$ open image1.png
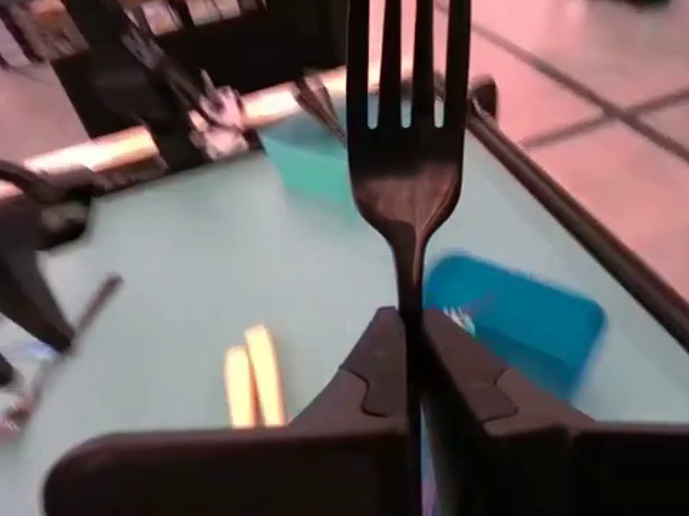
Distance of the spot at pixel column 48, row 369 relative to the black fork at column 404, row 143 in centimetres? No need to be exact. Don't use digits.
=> Forty-seven centimetres.
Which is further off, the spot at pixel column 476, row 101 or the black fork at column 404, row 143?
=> The spot at pixel column 476, row 101.
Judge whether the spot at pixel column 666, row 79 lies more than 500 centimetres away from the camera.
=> Nope.
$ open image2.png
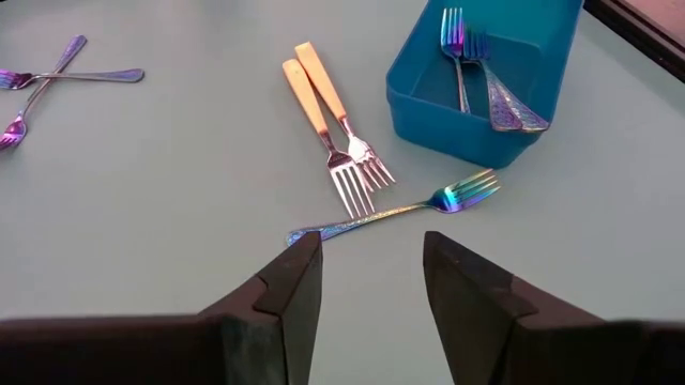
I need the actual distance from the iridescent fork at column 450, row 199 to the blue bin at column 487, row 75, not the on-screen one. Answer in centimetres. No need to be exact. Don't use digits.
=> Eleven centimetres.
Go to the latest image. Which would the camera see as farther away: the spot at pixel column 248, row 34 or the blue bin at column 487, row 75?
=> The spot at pixel column 248, row 34.
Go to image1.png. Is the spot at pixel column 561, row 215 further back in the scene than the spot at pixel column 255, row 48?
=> Nope.
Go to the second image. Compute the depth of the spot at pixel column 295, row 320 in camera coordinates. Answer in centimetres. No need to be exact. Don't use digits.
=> Seven centimetres.
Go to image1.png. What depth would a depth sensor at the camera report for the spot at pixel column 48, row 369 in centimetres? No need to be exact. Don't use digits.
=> Forty-four centimetres.
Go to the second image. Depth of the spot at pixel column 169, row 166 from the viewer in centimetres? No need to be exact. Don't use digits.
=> Thirty-four centimetres.
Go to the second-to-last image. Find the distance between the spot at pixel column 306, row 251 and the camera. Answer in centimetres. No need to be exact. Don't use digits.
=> Forty-nine centimetres.
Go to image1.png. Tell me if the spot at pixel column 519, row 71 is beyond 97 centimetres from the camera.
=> Yep.
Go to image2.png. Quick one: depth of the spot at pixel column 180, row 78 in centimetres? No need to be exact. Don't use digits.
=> Thirty-nine centimetres.
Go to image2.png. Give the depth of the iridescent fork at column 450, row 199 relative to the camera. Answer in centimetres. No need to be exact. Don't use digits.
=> Twenty-nine centimetres.
